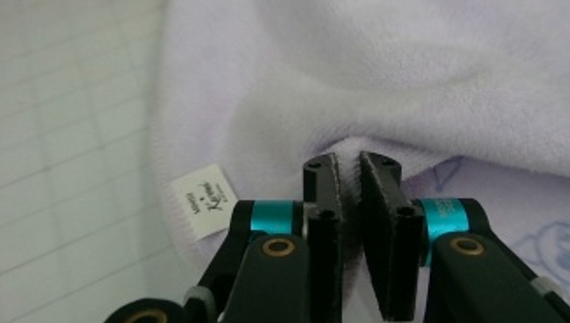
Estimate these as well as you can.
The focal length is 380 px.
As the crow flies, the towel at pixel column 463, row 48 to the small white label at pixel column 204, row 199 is 12.3 cm.
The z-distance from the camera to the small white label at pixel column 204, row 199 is 13.5 cm.
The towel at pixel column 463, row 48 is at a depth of 15.9 cm.
